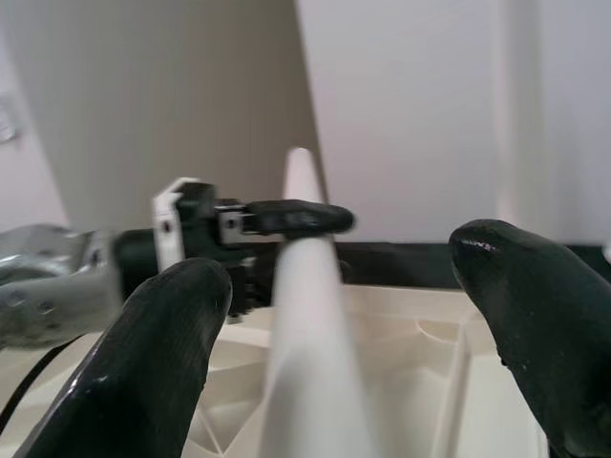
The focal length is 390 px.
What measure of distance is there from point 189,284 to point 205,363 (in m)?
0.016

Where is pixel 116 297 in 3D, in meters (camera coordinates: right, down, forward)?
(-0.087, 0.034, 0.178)

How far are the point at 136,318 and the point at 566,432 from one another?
7.5cm

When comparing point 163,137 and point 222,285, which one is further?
point 163,137

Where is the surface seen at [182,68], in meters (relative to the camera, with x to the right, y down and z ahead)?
(-0.271, -0.341, 0.845)

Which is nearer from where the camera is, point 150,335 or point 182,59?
point 150,335

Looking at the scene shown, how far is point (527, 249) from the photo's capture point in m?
0.074

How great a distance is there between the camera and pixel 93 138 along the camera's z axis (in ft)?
2.742

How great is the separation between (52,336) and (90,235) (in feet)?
0.160

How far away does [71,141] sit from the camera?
827mm

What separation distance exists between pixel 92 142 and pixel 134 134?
8.9cm

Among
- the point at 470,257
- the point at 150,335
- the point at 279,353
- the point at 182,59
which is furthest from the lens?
the point at 182,59

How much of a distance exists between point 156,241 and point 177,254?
0.58 inches

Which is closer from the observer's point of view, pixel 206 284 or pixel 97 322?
pixel 206 284

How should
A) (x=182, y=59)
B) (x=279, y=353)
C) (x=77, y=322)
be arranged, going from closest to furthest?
(x=279, y=353) < (x=77, y=322) < (x=182, y=59)

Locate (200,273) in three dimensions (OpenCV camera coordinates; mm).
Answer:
(-24, 11, 88)

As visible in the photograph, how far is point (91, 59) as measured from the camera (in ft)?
2.688

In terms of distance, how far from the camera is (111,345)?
0.062 meters

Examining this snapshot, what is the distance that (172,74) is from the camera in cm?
84.4

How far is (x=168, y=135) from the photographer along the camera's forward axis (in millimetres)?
862

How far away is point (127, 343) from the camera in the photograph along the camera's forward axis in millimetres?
62

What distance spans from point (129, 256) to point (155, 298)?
0.123 metres

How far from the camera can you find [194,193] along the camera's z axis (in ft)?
0.612
